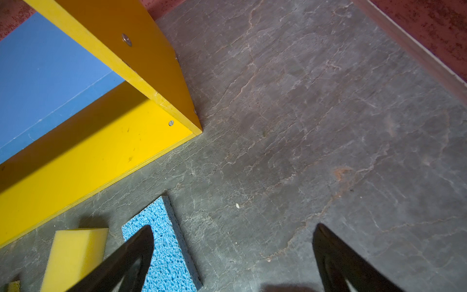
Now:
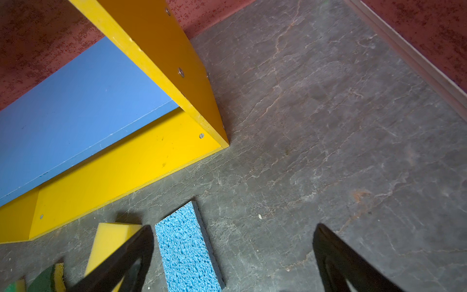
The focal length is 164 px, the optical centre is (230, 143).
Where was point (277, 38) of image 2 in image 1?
[250, 13]
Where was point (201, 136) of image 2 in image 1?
[170, 124]
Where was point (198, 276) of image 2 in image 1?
[171, 278]
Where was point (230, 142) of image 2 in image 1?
[203, 128]
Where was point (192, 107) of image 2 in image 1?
[143, 82]
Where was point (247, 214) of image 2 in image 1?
[223, 204]
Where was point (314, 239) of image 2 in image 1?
on the gripper
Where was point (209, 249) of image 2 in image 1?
[183, 247]
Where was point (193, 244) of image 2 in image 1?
[164, 244]
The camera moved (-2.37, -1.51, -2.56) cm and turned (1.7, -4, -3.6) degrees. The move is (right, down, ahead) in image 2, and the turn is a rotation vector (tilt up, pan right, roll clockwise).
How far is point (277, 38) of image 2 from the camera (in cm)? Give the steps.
Same point in image 1: (250, 13)
Lens distortion: small, but non-square pixels can throw off triangulation
Depth: about 33.7 cm
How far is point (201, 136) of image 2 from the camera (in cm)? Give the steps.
Same point in image 1: (170, 124)
Lens distortion: small
Corrected for the turn = (170, 124) rotated by (-1.7, 4, 3.6) degrees = (184, 126)
Shift in x = 184 - 201 = -17 px
Pixels from centre = 184 - 230 = -46 px
Depth = (focal length * move right - pixels from centre * move ahead) / shift = (164 * (-2.37) - (-46) * (-2.56)) / (-17) = (-388.68 - 117.76) / (-17) = -506.44 / (-17) = 29.8 cm
